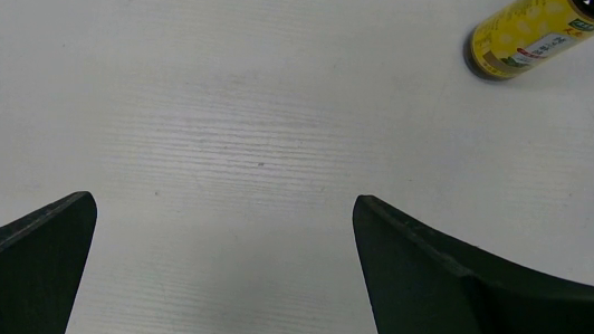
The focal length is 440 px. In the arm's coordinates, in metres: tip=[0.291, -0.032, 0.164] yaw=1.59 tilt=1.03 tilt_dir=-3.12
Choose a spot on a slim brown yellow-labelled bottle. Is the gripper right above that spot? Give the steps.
Slim brown yellow-labelled bottle: pixel (558, 15)
Where the gripper would land: (232, 210)
Gap right in the image ≈ 0.165 m
Gap up in the image ≈ 0.095 m
Image right, in the arm's axes = (cos(yaw), sin(yaw)) = (cos(1.59), sin(1.59)) = (-0.019, 1.000)
Image up, in the arm's axes = (-sin(yaw), cos(yaw)) = (-1.000, -0.019)
Move = gap right · image right + gap up · image up = 0.165 · (-0.019, 1.000) + 0.095 · (-1.000, -0.019) = (-0.098, 0.163) m
Target = tip + move = (0.291, -0.032) + (-0.098, 0.163) = (0.193, 0.131) m
Distance to move = √((-0.098)² + 0.163²) = 0.190 m
Lined up (within 0.02 m)? 0.190 ≥ 0.02, so no
